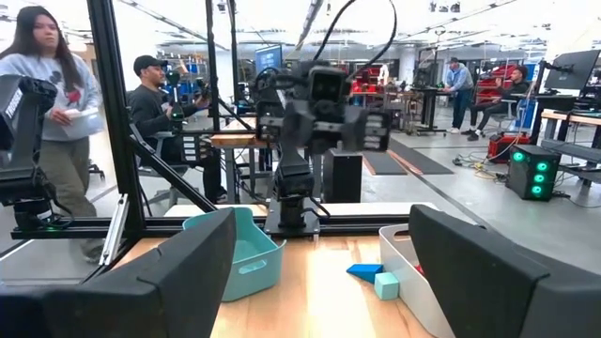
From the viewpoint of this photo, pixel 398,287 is 0.50 m away.
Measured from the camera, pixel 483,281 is 0.07 m away.
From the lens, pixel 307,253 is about 0.62 m away.
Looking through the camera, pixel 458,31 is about 5.01 m away.
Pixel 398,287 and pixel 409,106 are 5.44 m apart.
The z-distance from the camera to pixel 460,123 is 5.30 m.
